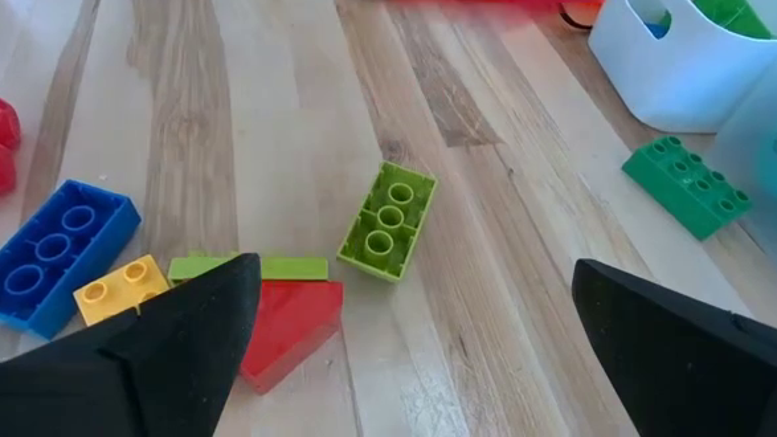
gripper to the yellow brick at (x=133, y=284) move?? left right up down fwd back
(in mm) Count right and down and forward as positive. -112, 39, 57
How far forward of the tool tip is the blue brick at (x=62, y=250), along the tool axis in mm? 73
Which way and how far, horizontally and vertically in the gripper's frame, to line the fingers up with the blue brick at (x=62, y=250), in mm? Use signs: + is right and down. -151, 32
